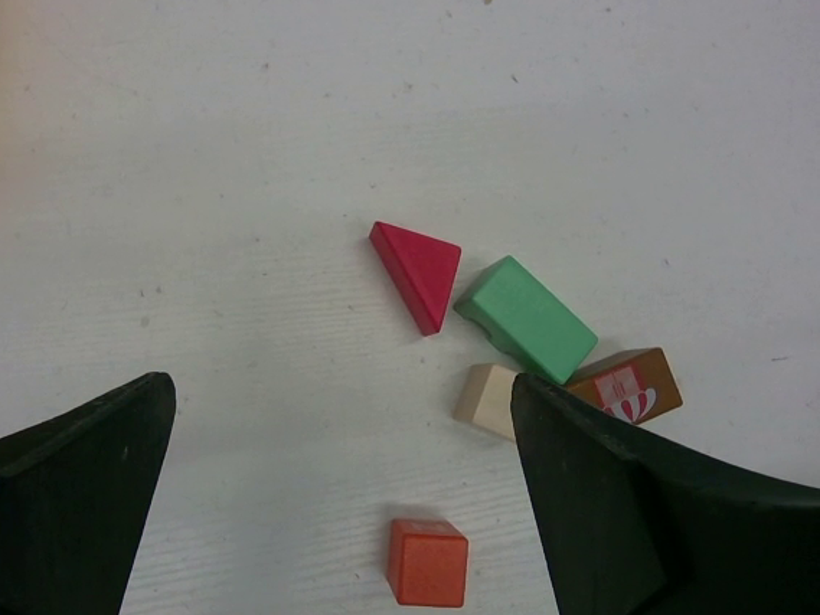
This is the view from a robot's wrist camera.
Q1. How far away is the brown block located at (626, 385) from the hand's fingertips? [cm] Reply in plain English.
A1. Straight-line range from the fingertips to the brown block located at (626, 385): 17.4 centimetres.

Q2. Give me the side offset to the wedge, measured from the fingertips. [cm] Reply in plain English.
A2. To line the gripper up with the wedge, it needs to move 3.1 centimetres to the right.

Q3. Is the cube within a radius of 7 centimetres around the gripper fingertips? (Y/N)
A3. N

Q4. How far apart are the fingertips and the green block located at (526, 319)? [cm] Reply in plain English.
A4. Right now, the green block located at (526, 319) is 14.4 centimetres from the gripper tips.

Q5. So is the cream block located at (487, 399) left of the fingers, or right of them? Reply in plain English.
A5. In this image, the cream block located at (487, 399) sits on the gripper's right.

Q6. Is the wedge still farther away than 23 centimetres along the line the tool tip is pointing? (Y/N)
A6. N

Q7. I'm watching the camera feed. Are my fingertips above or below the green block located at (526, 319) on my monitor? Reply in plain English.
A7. In the picture, the fingertips are below the green block located at (526, 319).

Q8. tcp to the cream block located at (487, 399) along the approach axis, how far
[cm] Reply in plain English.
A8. Along where the gripper points, the separation between its tips and the cream block located at (487, 399) is 6.2 centimetres.

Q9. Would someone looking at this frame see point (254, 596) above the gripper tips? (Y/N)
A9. N.

